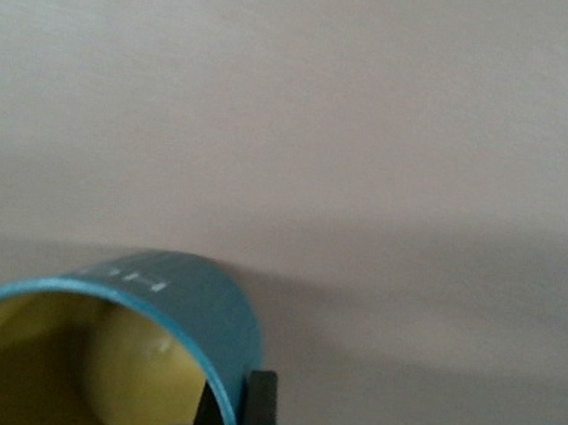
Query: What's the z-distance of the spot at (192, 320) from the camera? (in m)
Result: Somewhere near 0.145 m.
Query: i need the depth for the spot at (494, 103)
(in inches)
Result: I'd say 8.3 in.
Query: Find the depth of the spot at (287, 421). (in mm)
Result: That's 233 mm.
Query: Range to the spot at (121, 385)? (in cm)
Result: Estimated at 22.1 cm.
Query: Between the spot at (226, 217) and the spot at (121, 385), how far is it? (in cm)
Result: Roughly 7.6 cm in a straight line.
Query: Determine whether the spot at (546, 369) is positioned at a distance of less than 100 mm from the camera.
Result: no
